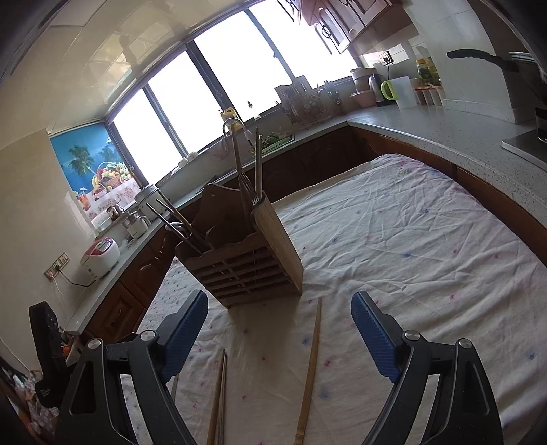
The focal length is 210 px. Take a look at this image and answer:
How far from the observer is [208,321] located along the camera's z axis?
13.17 inches

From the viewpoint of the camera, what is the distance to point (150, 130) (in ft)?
5.918

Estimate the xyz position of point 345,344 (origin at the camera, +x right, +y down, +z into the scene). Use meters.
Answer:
(0.072, 0.118, 0.198)

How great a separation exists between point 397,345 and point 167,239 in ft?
5.173

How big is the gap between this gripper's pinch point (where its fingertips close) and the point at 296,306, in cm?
16.3

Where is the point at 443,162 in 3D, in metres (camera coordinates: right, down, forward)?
(0.372, -0.161, 0.342)

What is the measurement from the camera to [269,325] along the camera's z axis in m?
0.271

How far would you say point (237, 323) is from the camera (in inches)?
11.84

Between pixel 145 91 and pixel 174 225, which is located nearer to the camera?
pixel 174 225

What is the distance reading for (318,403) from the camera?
0.155 meters

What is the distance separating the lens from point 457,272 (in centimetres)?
17.7

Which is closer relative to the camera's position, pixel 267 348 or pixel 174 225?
pixel 267 348

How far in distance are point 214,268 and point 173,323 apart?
0.211 m

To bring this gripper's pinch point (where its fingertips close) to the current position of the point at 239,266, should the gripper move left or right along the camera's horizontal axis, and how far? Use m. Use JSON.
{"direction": "left", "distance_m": 0.053}

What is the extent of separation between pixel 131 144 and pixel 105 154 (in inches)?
14.09

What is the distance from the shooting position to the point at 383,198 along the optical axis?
37.1 centimetres

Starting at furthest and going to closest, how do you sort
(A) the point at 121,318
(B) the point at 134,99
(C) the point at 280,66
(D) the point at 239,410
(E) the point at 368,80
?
(B) the point at 134,99 > (C) the point at 280,66 > (E) the point at 368,80 > (A) the point at 121,318 > (D) the point at 239,410

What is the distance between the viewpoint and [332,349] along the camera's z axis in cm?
20.0

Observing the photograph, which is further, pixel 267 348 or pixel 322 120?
pixel 322 120

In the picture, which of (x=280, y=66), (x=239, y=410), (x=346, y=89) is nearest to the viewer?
(x=239, y=410)

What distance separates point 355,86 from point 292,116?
1.806 feet

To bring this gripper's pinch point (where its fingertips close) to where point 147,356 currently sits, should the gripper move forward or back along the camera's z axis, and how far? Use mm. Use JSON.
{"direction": "back", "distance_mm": 71}

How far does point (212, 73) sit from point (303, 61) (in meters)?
0.858

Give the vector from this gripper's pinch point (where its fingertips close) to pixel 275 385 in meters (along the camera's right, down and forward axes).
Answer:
(-0.004, 0.132, 0.062)

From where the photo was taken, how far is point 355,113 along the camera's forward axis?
118.7 cm

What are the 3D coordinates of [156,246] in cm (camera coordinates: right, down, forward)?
(-83.5, 7.8, 127.4)

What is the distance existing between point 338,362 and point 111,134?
2.890 meters
